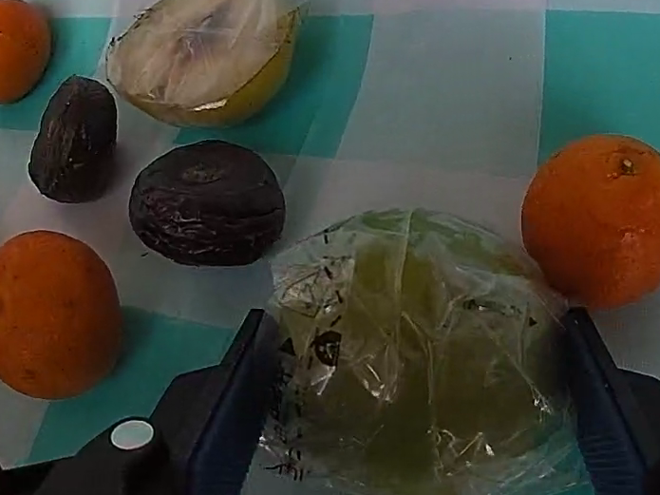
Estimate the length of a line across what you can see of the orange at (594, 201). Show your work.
Actual span: about 3.7 cm
Endpoints: (561, 149), (653, 292)
Apparent span = sqrt((653 - 561)^2 + (292 - 149)^2) = 170 px
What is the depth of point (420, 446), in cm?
8.8
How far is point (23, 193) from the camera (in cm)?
17.2
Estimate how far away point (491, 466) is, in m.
0.090
